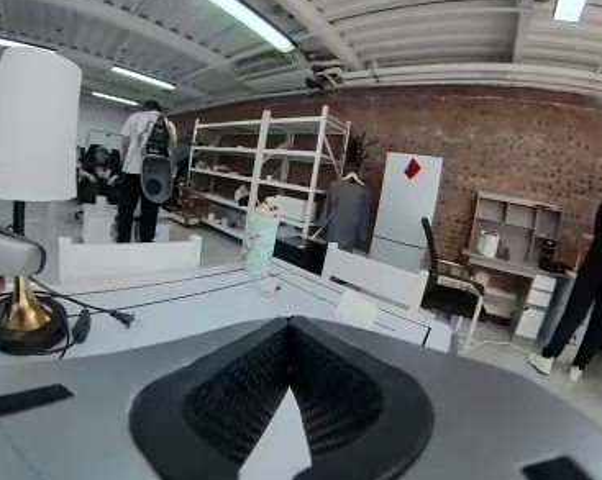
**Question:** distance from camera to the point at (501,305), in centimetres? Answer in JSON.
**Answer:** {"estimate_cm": 221.3}

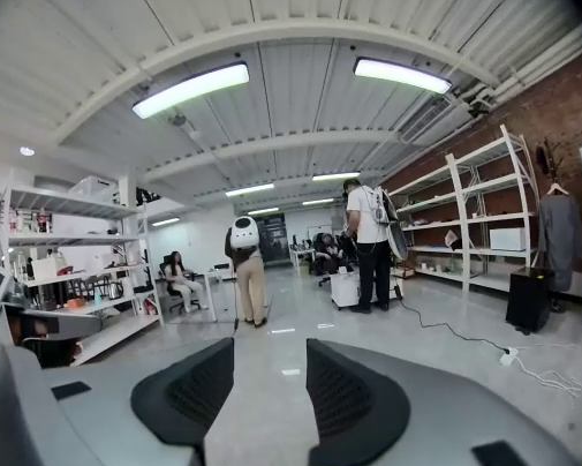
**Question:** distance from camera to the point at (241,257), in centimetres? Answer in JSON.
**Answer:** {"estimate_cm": 201.2}

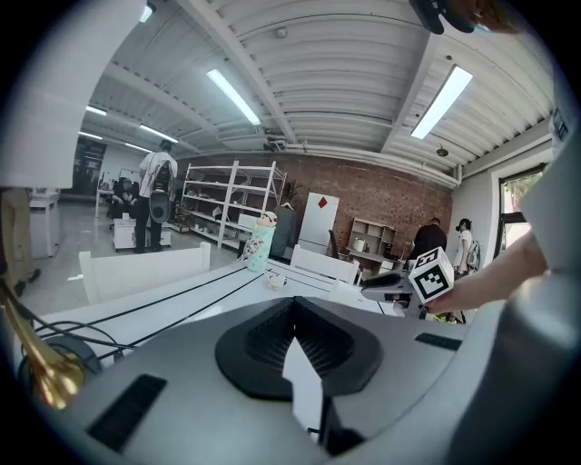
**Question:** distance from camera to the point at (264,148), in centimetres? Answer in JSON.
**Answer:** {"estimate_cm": 266.7}

